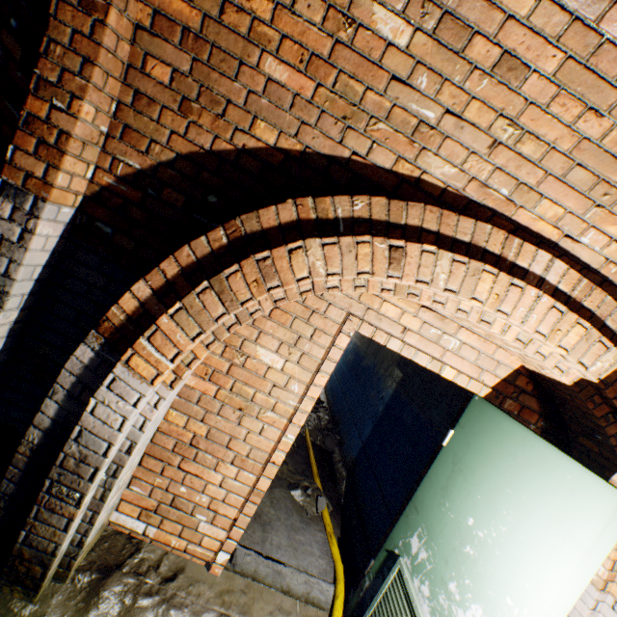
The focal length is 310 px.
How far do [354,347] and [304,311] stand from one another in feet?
15.9

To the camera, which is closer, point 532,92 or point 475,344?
point 532,92

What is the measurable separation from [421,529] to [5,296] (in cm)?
294

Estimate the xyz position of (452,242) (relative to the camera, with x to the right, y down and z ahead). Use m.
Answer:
(0.77, -0.35, 1.66)

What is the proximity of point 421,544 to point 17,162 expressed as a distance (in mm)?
3273

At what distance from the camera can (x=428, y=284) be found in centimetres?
163

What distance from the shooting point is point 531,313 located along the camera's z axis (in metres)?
1.67

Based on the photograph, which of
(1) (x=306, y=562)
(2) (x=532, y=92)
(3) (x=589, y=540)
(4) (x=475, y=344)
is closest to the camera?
(3) (x=589, y=540)

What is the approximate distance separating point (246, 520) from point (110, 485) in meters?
0.99

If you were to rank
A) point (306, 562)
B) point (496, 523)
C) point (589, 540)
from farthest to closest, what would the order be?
1. point (306, 562)
2. point (496, 523)
3. point (589, 540)

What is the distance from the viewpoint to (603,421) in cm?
188

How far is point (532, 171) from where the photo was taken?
1590 mm

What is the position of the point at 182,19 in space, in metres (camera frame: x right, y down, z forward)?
(-0.62, -1.42, 1.52)

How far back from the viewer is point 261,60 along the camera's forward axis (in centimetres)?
155

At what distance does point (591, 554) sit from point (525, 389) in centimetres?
117

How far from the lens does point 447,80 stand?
4.78 feet

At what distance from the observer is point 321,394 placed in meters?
7.09

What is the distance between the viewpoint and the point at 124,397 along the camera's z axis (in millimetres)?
1627

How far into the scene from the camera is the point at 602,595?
80.0 inches

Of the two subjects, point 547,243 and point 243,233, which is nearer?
point 243,233

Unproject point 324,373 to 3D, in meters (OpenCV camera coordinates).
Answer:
(0.11, 0.45, 2.15)

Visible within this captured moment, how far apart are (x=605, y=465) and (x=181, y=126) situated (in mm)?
3347

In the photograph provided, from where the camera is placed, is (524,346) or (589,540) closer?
(589,540)
